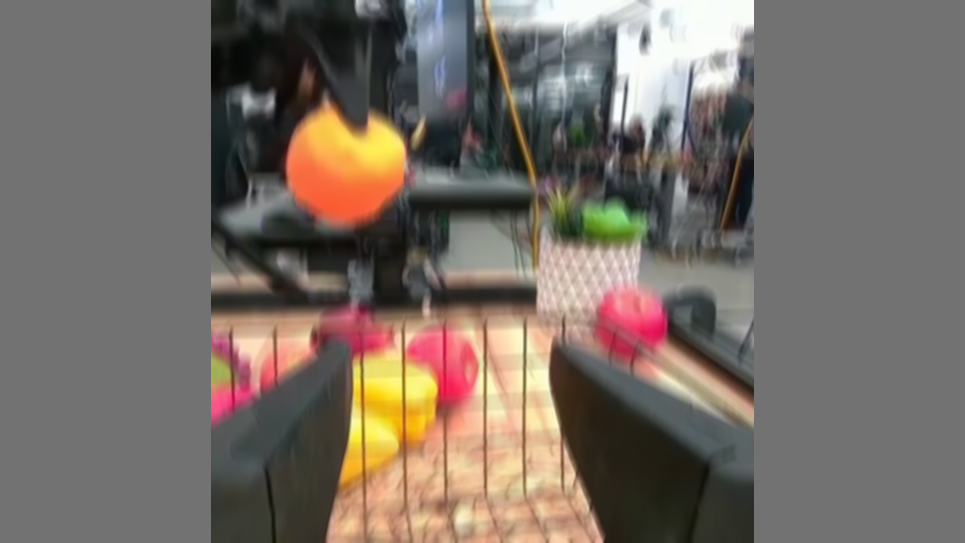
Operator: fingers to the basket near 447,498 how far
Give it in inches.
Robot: 10.7 inches from the fingertips.
